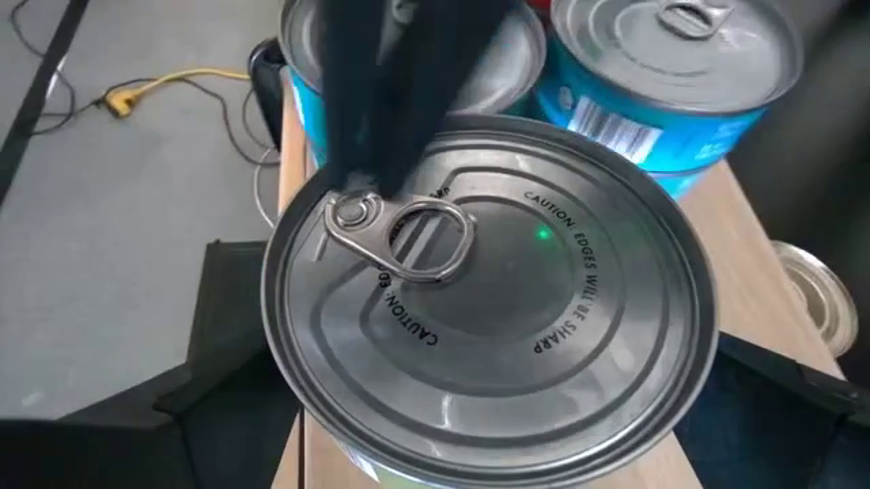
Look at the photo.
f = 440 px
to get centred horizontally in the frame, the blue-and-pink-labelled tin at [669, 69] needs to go left.
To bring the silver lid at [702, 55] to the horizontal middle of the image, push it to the left.
